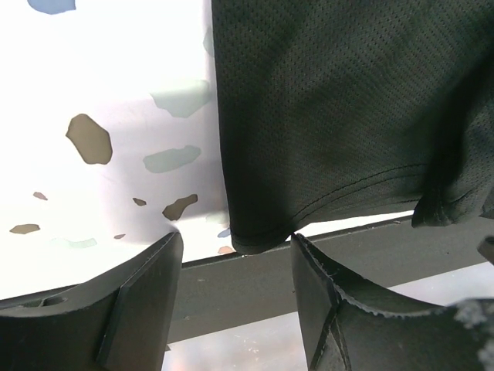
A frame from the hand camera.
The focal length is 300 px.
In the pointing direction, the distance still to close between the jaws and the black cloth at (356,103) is 0.5 in.
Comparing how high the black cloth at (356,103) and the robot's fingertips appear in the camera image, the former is higher.
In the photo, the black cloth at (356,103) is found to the right of the gripper.
